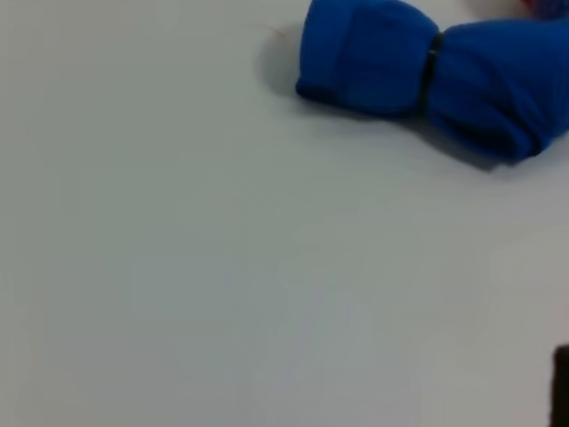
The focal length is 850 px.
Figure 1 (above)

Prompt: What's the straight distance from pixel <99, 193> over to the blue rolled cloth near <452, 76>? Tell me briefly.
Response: Just about 19.5 cm.

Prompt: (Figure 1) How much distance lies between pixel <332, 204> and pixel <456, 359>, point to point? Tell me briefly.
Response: Best guess: 10.5 cm.

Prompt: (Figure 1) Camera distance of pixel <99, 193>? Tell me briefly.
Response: Its depth is about 45.6 cm.

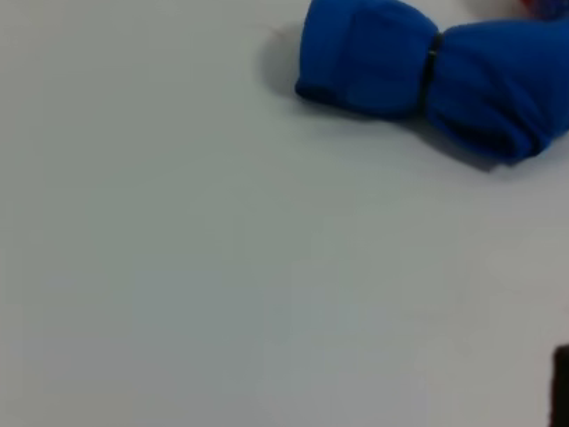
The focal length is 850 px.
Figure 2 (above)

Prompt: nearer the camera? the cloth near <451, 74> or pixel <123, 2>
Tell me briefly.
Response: The cloth near <451, 74> is the nearer one.

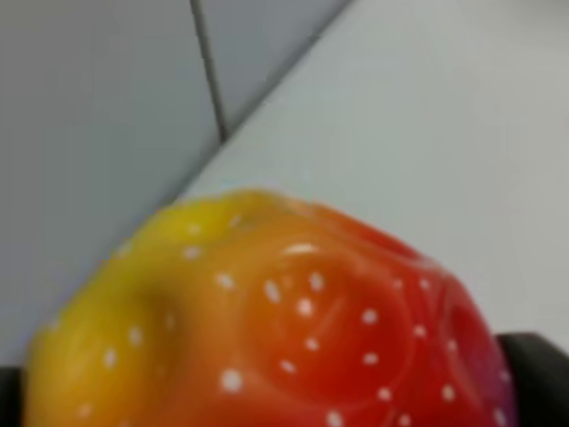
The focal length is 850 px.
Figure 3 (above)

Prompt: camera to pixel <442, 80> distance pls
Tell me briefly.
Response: 44.4 cm or so.

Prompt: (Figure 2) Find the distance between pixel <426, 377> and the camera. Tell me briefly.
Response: Somewhere near 37.6 cm.

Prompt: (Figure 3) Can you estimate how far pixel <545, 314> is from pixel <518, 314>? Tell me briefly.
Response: 1.0 cm or so.

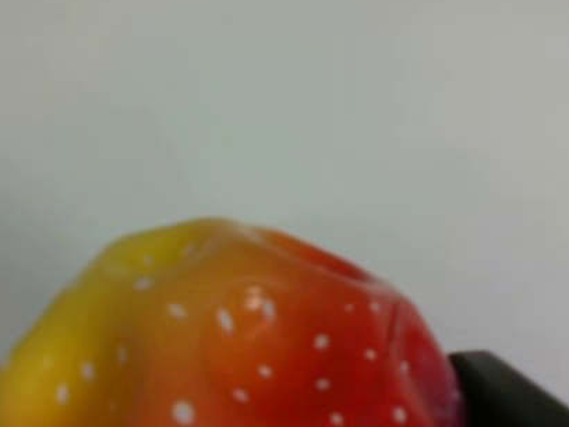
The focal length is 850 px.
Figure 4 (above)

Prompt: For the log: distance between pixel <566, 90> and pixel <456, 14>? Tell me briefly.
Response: It comes to 3.7 cm.

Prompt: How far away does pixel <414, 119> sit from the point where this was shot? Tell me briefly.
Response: Pixel <414, 119> sits about 24.6 cm away.

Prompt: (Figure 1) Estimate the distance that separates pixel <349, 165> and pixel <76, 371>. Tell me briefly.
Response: About 18.1 cm apart.

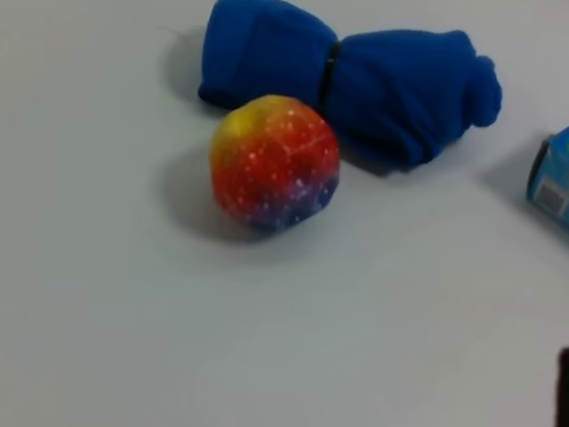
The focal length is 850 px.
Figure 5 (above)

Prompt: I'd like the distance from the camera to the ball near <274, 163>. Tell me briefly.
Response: I'd estimate 39.1 cm.

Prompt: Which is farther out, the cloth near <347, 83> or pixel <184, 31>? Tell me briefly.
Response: I think pixel <184, 31>.

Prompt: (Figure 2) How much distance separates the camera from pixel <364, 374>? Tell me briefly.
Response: That's 37.7 cm.

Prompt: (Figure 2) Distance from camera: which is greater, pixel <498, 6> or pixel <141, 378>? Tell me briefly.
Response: Pixel <498, 6> is farther.

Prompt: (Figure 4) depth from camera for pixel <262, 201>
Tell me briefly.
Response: 24.7 cm, roughly.

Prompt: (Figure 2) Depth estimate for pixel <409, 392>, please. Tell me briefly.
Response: Estimated at 37.1 cm.

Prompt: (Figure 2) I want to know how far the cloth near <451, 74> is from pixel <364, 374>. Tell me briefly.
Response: The distance is about 16.0 cm.

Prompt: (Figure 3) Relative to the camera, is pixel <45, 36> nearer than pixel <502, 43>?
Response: Yes

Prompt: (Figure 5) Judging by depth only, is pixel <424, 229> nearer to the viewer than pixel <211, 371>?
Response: No

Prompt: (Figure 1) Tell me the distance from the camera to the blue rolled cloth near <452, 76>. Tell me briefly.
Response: 43.6 cm.

